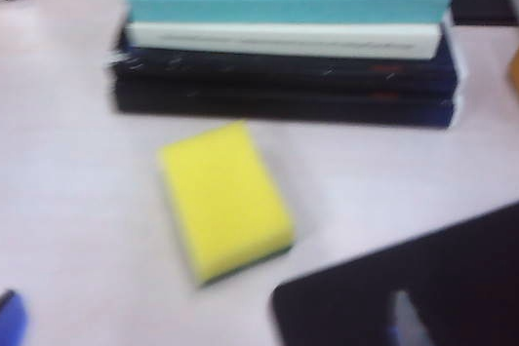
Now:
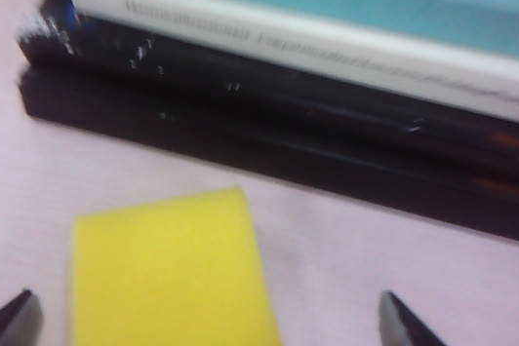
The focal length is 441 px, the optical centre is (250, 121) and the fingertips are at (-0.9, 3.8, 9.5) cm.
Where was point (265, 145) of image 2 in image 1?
[251, 99]
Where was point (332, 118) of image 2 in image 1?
[283, 76]
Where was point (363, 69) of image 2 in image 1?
[294, 46]
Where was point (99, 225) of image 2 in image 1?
[174, 147]
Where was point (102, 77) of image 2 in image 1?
[157, 78]
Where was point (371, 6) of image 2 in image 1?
[293, 10]
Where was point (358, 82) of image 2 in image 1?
[293, 54]
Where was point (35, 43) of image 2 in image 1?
[119, 65]
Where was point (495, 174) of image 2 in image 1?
[377, 89]
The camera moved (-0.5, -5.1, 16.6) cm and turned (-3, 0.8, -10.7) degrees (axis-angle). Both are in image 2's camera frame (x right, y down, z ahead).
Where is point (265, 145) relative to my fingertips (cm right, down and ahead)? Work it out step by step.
Same point in image 1: (251, 99)
Lens distortion: small
With the camera's turn undone = (251, 99) rotated by (3, -0.8, 10.7) degrees = (251, 76)
Disparity in y = 76 − 145 = -69 px
Pixels from centre = 76 − 121 = -45 px
Depth = (focal length × move down − pixels from centre × move ahead) ÷ disparity = (441 × (-5.1) − (-45) × 16.6) ÷ (-69) = (-2249.1 − (-747)) ÷ (-69) = -1502.1 ÷ (-69) = 21.8 cm
Right of the camera = (x − centre x) × depth ÷ focal length = (265 − 250) × 21.8 ÷ 441 = 0.7 cm
Down from the camera = (y − centre y) × depth ÷ focal length = (145 − 121) × 21.8 ÷ 441 = 1.2 cm
From the fingertips = (right, down, depth) − fingertips = (0.7, 1.2, 21.8) − (-0.9, 3.8, 9.5) = (1.6, -2.6, 12.3) cm
Between the fingers? no
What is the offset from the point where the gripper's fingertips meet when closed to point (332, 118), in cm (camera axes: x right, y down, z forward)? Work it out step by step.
Same point in image 1: (283, 76)
Lens distortion: small
With the camera's turn undone = (283, 76) rotated by (3, -0.8, 10.7) degrees = (287, 59)
Disparity in y = 59 − 118 = -59 px
Pixels from centre = 59 − 121 = -62 px
Depth = (focal length × move down − pixels from centre × move ahead) ÷ disparity = (441 × (-5.1) − (-62) × 16.6) ÷ (-59) = (-2249.1 − (-1029.2)) ÷ (-59) = -1219.9 ÷ (-59) = 20.7 cm
Right of the camera = (x − centre x) × depth ÷ focal length = (332 − 250) × 20.7 ÷ 441 = 3.8 cm
Down from the camera = (y − centre y) × depth ÷ focal length = (118 − 121) × 20.7 ÷ 441 = -0.1 cm
From the fingertips = (right, down, depth) − fingertips = (3.8, -0.1, 20.7) − (-0.9, 3.8, 9.5) = (4.7, -3.9, 11.2) cm
Between the fingers? no
